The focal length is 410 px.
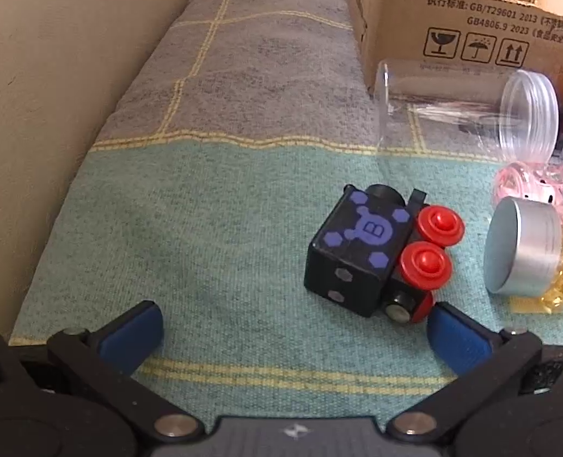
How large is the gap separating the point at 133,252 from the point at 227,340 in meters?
0.061

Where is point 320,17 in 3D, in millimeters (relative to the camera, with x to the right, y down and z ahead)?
(31, -173, 301)

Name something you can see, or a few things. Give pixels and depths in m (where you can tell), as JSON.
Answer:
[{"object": "pink jar", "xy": [534, 185], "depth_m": 0.157}, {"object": "clear plastic jar", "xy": [469, 111]}, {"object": "cardboard box", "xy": [507, 24], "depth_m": 0.184}, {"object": "green-and-grey blanket", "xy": [202, 226], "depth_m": 0.181}, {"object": "black toy train", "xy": [368, 250], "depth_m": 0.136}]

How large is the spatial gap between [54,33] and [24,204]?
0.092 meters

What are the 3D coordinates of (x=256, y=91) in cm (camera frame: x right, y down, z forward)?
(-1.6, -8.5, 24.1)

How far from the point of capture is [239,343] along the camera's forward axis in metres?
0.146

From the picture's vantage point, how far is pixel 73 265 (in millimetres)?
169

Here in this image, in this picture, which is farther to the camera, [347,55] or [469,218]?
[347,55]

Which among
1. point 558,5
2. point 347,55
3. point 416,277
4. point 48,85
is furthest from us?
point 558,5

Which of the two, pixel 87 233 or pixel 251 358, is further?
pixel 87 233

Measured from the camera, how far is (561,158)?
19.9cm

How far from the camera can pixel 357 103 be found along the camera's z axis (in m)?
0.234

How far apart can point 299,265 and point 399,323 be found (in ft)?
0.155

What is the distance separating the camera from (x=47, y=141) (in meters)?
0.185

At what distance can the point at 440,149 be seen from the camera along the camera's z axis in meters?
0.211

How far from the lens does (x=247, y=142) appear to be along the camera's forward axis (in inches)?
8.41

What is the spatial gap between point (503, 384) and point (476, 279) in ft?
0.324

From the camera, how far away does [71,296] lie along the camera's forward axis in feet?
0.519
